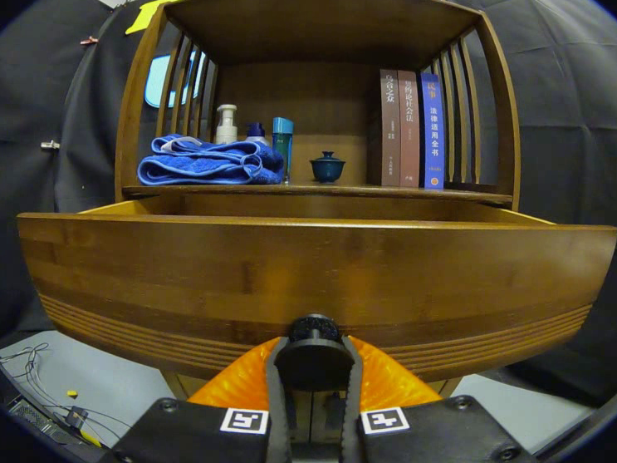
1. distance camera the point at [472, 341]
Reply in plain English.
Along the camera's viewing axis, the point at [472, 341] is 0.143 m out.
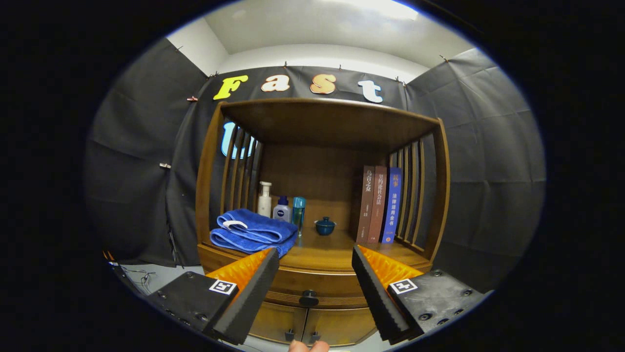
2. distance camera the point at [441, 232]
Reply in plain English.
Along the camera's viewing axis, the point at [441, 232] is 0.247 m out.
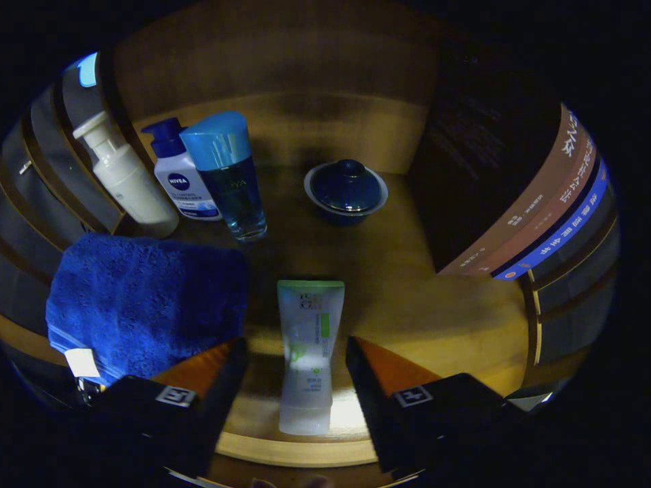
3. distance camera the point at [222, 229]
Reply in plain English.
Along the camera's viewing axis, the point at [222, 229] is 0.220 m out.
